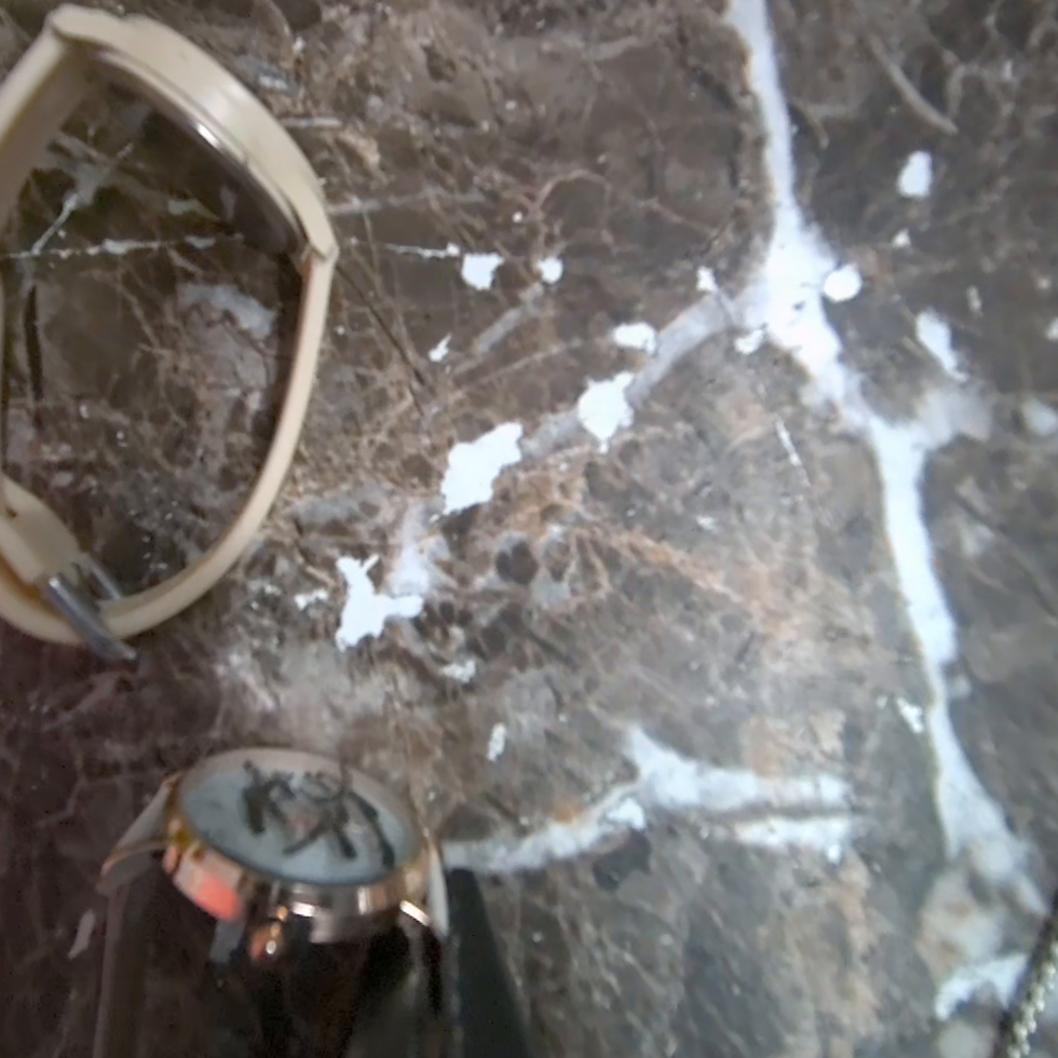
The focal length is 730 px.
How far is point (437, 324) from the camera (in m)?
0.110
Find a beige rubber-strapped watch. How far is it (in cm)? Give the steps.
Location: (34, 573)
Endpoints: (31, 634), (190, 42)
Span in the image = sqrt((190 - 31)^2 + (634 - 42)^2) = 613 px
True span ≈ 6.8 cm
Depth = focal length * true span / span in the image = 730 * 6.8 / 613 = 8.1 cm
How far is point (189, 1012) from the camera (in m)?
0.100
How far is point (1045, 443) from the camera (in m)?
0.103
